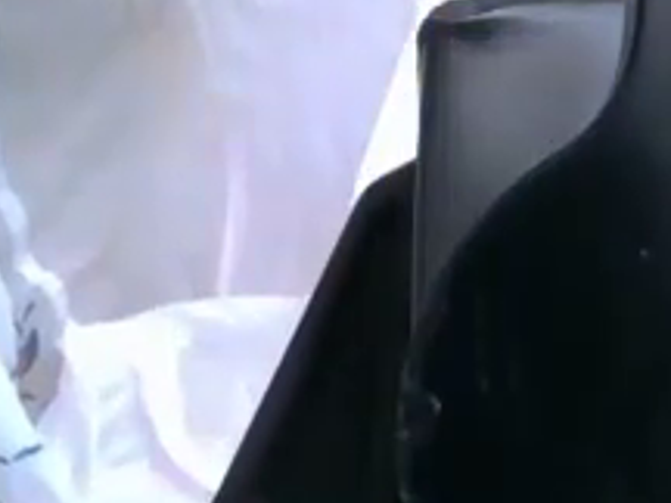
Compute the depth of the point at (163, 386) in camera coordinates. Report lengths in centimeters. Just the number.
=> 43.4
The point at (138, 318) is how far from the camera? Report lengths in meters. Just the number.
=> 0.439
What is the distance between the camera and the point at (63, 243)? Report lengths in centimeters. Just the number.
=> 43.8
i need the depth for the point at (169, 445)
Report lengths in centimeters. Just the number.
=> 43.0
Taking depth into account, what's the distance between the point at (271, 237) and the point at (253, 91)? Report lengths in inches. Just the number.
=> 2.6
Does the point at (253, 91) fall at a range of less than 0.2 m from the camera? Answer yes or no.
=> No
